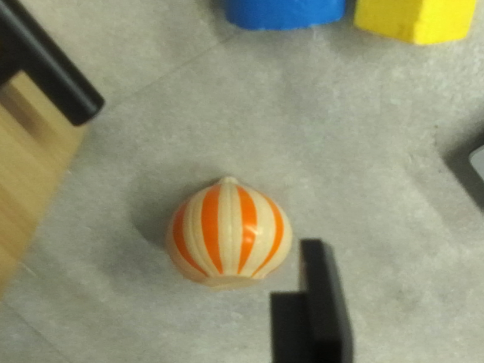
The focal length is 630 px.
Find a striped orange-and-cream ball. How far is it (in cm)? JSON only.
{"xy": [228, 238], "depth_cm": 25.6}
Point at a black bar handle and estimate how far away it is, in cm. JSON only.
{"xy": [7, 30], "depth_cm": 17.0}
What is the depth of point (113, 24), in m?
0.249
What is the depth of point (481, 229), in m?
0.307
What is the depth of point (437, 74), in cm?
26.0
